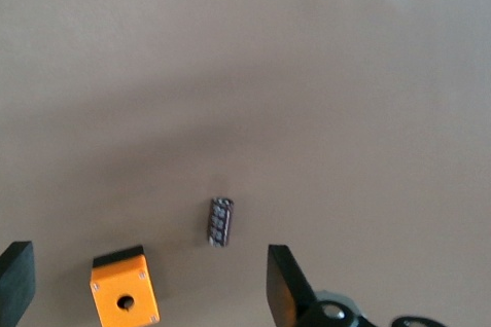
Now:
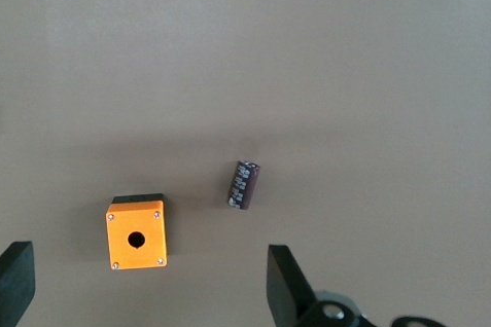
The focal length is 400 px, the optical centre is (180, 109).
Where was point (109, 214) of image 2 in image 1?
[93, 283]
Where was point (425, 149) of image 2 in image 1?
[383, 153]
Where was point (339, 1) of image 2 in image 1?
[285, 28]
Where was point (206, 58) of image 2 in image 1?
[163, 105]
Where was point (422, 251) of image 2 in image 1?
[392, 245]
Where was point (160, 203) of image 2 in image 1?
[142, 259]
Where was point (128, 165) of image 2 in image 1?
[102, 224]
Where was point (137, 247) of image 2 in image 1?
[127, 310]
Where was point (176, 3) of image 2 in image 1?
[124, 55]
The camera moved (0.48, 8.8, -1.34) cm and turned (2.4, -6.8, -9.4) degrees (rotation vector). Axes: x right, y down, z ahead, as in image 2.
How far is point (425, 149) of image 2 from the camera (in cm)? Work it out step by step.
In image 1: (383, 153)
Lens distortion: small
Corrected for the turn = (383, 153) rotated by (-2.4, 6.8, 9.4) degrees = (436, 213)
Shift in y = 213 - 149 = 64 px
Pixels from centre = 213 - 109 = 104 px
Depth = (focal length × move down - pixels from centre × move ahead) / shift = (400 × 8.8 - 104 × (-1.34)) / 64 = (3520 - (-139.36)) / 64 = 3659.36 / 64 = 57.2 cm
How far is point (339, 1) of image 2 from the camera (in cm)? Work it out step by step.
In image 1: (285, 28)
Lens distortion: small
Corrected for the turn = (285, 28) rotated by (-2.4, 6.8, 9.4) degrees = (348, 65)
Shift in y = 65 - 1 = 64 px
Pixels from centre = 65 - 109 = -44 px
Depth = (focal length × move down - pixels from centre × move ahead) / shift = (400 × 8.8 - (-44) × (-1.34)) / 64 = (3520 - 58.96) / 64 = 3461.04 / 64 = 54.1 cm
